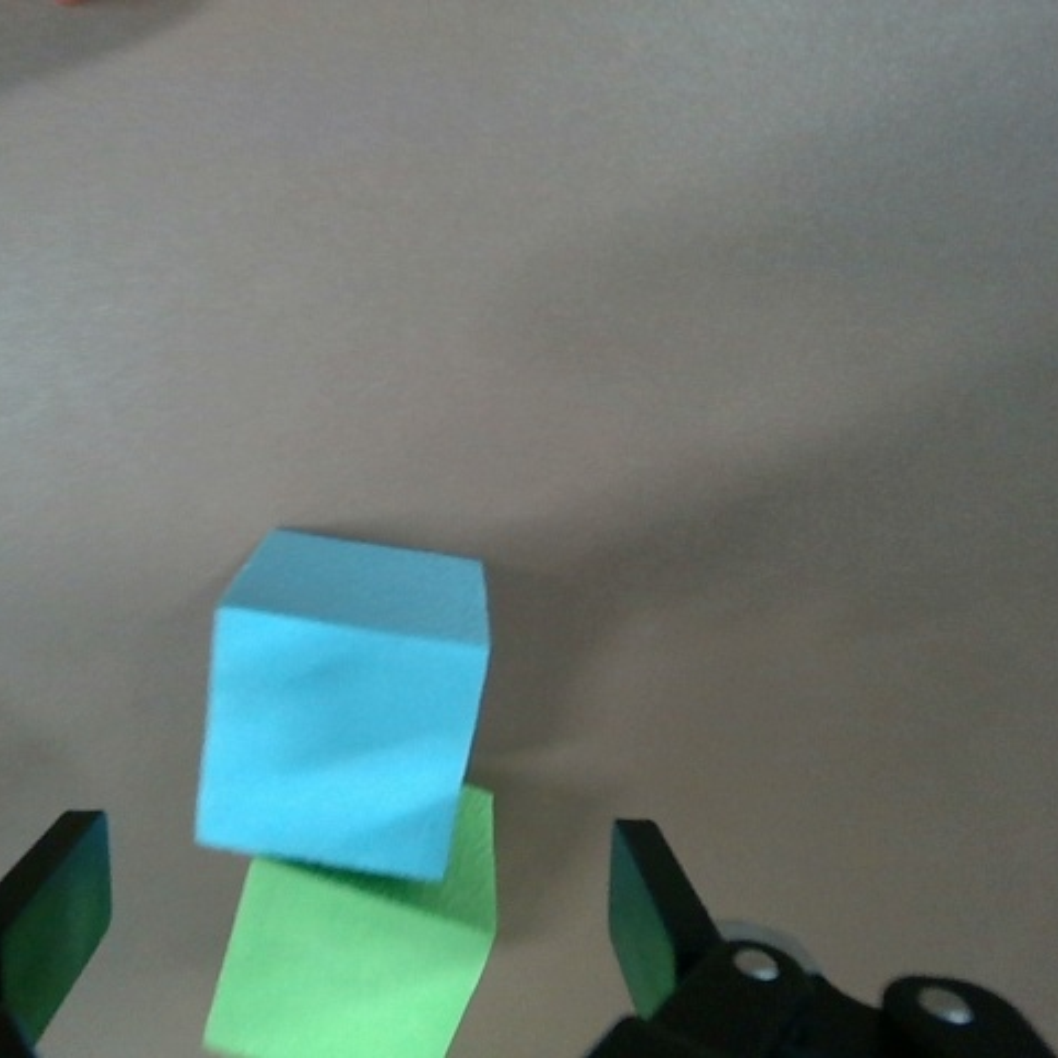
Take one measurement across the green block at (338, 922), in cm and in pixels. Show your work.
True size: about 6.1 cm
Opposite edges: (236, 922), (494, 922)
Size in the image = 494 - 236 = 258 px
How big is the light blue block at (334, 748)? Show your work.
True size: about 7.8 cm
Opposite edges: (317, 862), (366, 546)
Size in the image = sqrt((366 - 317)^2 + (862 - 546)^2) = 320 px
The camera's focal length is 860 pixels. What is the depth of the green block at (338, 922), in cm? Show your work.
Distance = focal length * true size / size in the image = 860 * 6.1 / 258 = 20.3 cm
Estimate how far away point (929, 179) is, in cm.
20.4
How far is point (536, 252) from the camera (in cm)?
21.3
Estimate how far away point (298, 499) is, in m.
0.23
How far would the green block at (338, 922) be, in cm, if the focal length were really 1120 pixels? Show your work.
Distance = focal length * true size / size in the image = 1120 * 6.1 / 258 = 26.5 cm
